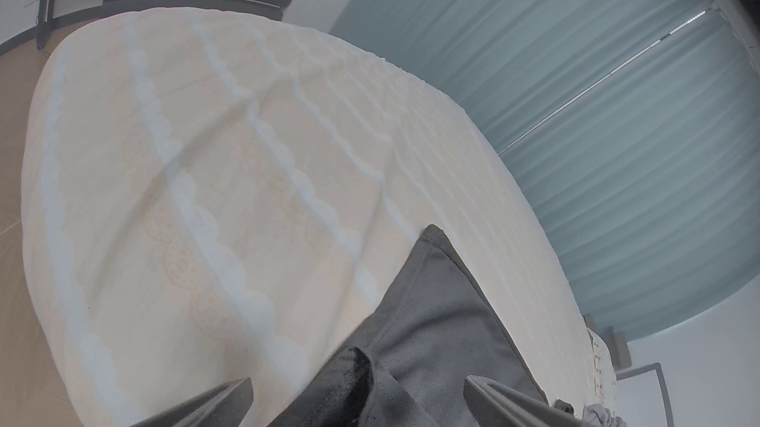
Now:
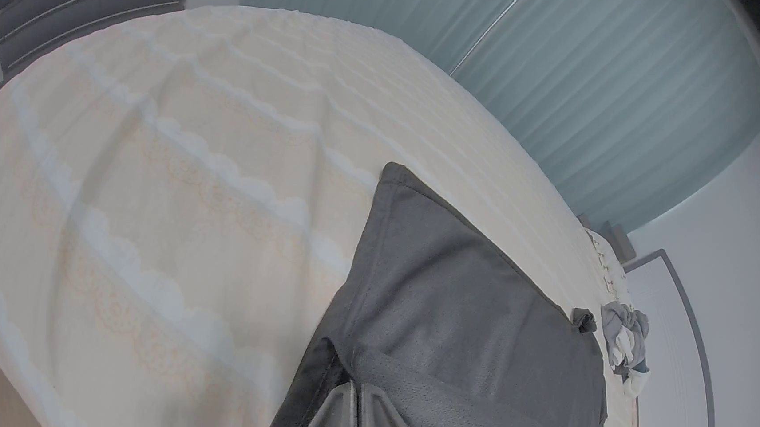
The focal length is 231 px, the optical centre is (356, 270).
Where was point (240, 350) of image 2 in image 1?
[279, 338]
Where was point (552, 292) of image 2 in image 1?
[540, 378]
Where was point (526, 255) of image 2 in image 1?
[525, 337]
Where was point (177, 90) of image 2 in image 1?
[278, 100]
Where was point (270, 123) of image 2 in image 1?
[346, 160]
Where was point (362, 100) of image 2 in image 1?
[420, 162]
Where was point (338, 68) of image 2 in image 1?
[407, 126]
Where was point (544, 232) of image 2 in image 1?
[546, 321]
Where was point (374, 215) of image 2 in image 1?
[408, 265]
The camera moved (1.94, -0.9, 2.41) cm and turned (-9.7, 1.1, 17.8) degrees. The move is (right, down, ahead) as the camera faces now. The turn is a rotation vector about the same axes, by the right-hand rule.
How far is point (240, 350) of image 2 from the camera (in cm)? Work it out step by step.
Match in image 1: (279, 338)
Lens distortion: too large to triangulate
Depth ~ 9.3 cm
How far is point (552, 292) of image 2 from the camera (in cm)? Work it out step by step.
Match in image 1: (540, 378)
Lens distortion: too large to triangulate
Depth ~ 29.8 cm
